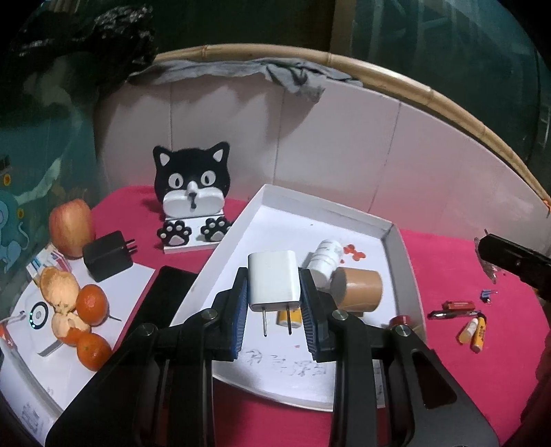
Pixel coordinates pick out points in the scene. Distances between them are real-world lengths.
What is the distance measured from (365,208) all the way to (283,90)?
263mm

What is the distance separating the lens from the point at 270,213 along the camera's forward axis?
367 millimetres

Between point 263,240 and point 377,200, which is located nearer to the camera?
point 263,240

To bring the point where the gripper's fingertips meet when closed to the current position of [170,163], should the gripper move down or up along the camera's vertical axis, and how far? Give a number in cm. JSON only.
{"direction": "up", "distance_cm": 12.7}

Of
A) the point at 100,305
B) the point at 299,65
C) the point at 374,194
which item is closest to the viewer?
the point at 100,305

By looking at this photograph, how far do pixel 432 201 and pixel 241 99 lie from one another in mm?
424

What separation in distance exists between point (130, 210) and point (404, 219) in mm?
546

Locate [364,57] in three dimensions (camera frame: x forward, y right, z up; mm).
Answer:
(319, 199, 363)

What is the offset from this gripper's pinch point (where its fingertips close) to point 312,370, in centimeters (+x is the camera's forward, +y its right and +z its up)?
(3.6, 3.9, -10.5)

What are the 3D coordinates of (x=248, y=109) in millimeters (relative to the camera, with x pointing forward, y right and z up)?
(302, -38, 186)

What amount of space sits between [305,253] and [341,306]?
109 millimetres

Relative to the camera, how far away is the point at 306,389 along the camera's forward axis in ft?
0.494

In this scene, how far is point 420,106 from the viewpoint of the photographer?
289 mm

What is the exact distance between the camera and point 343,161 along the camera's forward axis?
1.118ft

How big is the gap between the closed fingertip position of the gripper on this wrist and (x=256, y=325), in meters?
0.099

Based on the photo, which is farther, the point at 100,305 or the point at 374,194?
the point at 374,194

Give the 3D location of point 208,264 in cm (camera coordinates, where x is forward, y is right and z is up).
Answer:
(20.7, -6.5, -4.0)

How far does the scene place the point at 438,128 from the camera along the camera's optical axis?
275 millimetres

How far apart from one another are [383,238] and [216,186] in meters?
0.311

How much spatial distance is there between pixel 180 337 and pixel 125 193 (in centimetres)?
42.0

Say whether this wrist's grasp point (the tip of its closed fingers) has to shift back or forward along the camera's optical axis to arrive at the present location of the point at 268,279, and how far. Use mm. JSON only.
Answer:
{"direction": "back", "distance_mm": 28}

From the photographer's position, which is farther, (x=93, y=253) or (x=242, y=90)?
(x=242, y=90)

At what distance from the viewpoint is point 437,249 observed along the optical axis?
356 millimetres

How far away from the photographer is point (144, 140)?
333 millimetres

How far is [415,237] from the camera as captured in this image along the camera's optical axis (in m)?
0.384

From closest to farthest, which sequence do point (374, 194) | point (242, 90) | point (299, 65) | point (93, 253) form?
point (93, 253), point (299, 65), point (242, 90), point (374, 194)

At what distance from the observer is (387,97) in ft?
0.876
